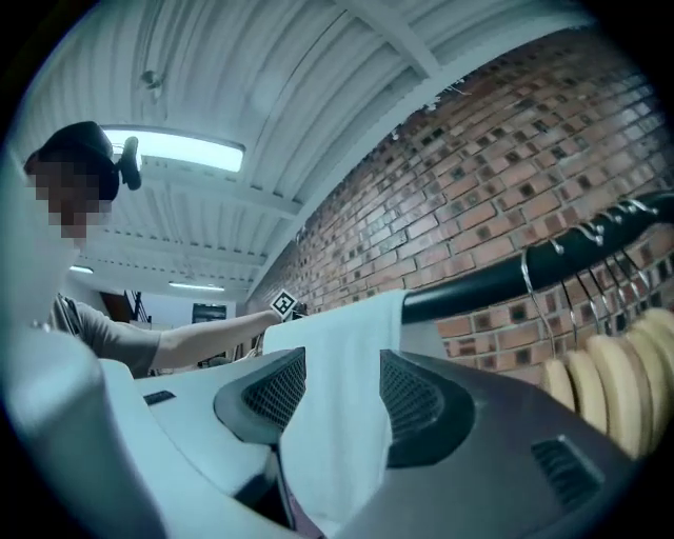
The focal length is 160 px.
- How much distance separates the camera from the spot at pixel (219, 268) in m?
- 2.99 m.
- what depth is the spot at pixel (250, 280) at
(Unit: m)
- 3.78 m.
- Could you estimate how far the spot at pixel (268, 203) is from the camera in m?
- 1.47 m.
